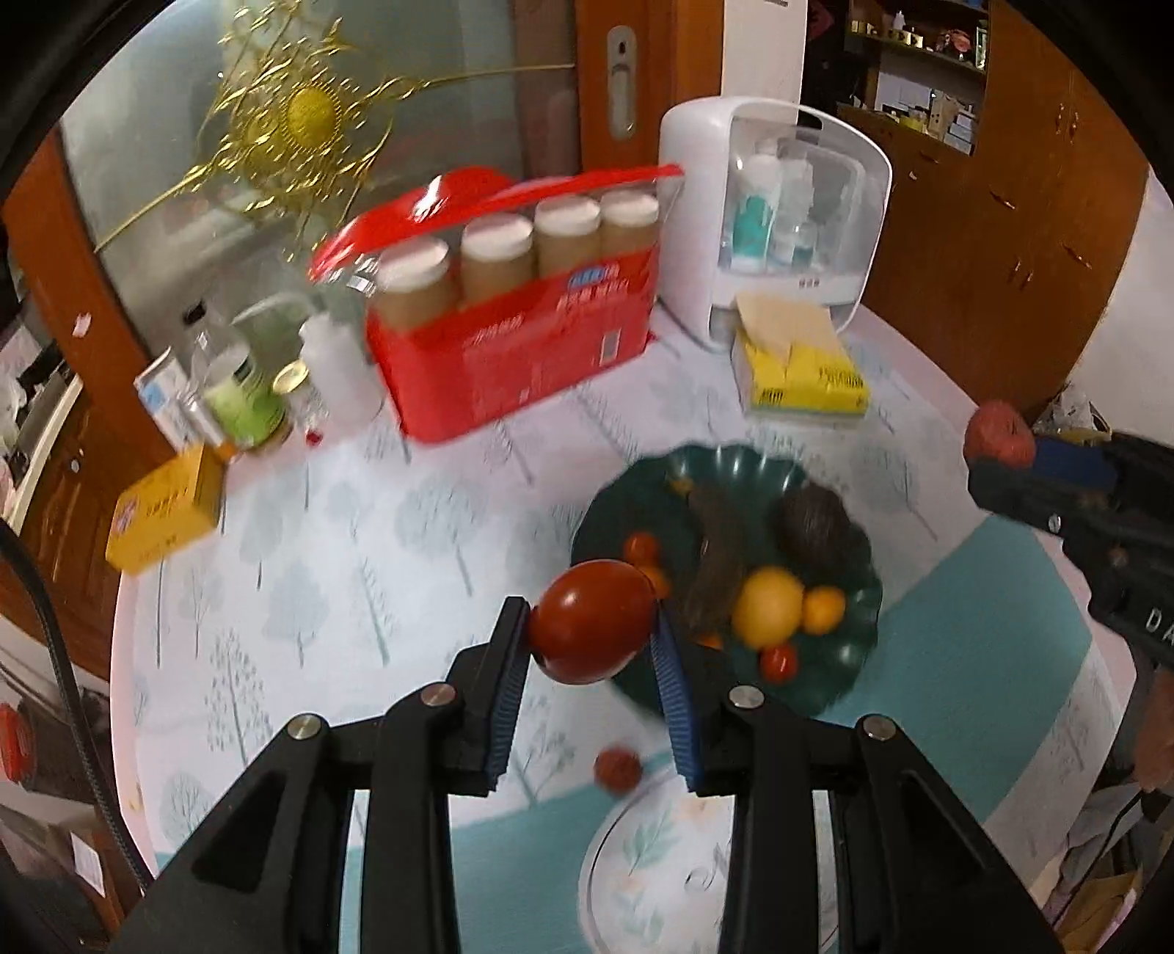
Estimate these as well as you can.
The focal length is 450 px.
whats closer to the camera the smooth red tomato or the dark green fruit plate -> the smooth red tomato
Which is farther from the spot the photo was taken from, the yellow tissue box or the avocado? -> the yellow tissue box
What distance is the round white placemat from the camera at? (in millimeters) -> 208 mm
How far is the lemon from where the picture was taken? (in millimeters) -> 264 mm
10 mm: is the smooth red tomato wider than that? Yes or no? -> yes
